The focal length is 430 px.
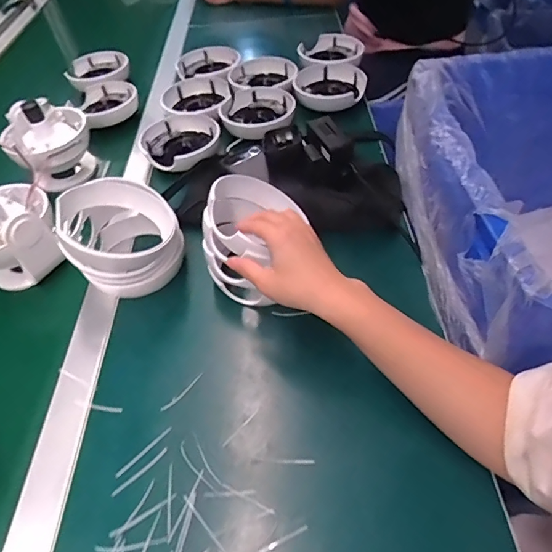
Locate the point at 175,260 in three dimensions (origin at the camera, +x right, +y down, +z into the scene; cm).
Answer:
(-11.5, -1.8, 49.5)

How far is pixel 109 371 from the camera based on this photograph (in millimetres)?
432

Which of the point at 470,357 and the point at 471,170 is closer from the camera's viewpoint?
the point at 470,357

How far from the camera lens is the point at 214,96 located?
2.480ft

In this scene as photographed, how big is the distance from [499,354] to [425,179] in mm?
225

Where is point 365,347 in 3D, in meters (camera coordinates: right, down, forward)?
(0.073, 0.058, 0.355)

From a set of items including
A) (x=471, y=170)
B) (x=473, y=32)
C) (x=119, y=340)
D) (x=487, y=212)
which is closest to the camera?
(x=487, y=212)

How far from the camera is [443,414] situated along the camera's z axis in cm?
33.9

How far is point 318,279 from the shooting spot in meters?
0.355

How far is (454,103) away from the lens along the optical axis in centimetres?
58.1

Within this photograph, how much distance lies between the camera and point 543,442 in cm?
27.9

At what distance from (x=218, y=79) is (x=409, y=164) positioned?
1.288 feet

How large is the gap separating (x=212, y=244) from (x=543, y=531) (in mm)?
394

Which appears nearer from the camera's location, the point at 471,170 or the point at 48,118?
the point at 471,170

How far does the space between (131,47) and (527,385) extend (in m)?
1.617

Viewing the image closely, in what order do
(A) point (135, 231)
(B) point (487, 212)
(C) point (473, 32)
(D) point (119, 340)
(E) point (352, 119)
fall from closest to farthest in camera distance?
(B) point (487, 212)
(D) point (119, 340)
(A) point (135, 231)
(E) point (352, 119)
(C) point (473, 32)

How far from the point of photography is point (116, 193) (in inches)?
18.80

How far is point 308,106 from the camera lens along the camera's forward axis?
706 millimetres

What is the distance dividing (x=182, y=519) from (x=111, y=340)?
19.8cm

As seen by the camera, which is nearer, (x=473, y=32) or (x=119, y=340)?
(x=119, y=340)

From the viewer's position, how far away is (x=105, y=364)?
437mm

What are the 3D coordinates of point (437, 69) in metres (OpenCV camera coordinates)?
(0.205, -0.262, 0.547)

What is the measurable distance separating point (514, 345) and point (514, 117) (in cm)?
40.9
